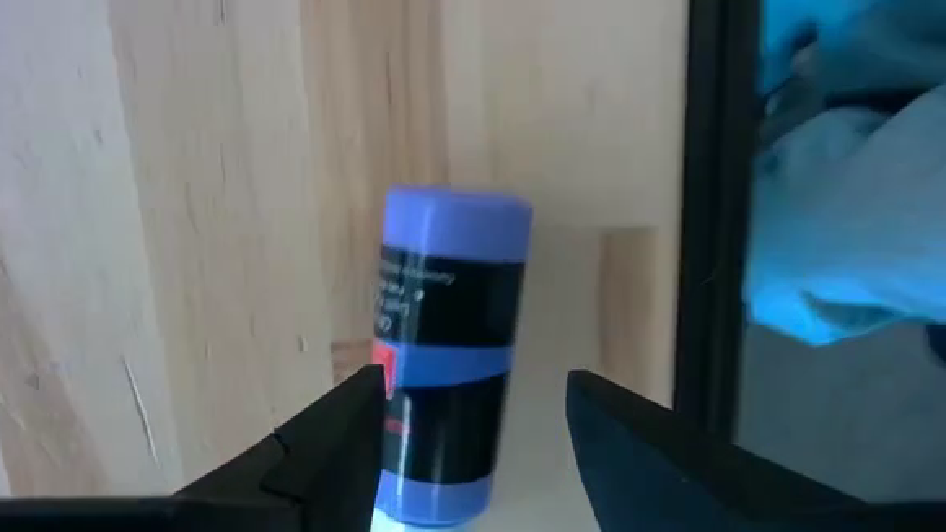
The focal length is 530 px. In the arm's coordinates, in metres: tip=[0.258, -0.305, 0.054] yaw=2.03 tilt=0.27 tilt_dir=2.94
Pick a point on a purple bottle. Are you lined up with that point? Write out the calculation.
Purple bottle: pixel (445, 358)
Spot straight below the gripper: (472, 382)
Gap right in the image ≈ -0.006 m
Gap up in the image ≈ 0.006 m
Image right, in the arm's axes = (cos(yaw), sin(yaw)) = (cos(2.03), sin(2.03)) = (-0.443, 0.896)
Image up, in the arm's axes = (-sin(yaw), cos(yaw)) = (-0.896, -0.443)
Move = gap right × image right + gap up × image up = -0.006 × (-0.443, 0.896) + 0.006 × (-0.896, -0.443) = (-0.003, -0.008) m
Target = tip + move = (0.258, -0.305) + (-0.003, -0.008) = (0.255, -0.313) m
Distance to move = √((-0.003)² + (-0.008)²) = 0.009 m
Lined up (within 0.02 m)? 0.009 < 0.02, so yes
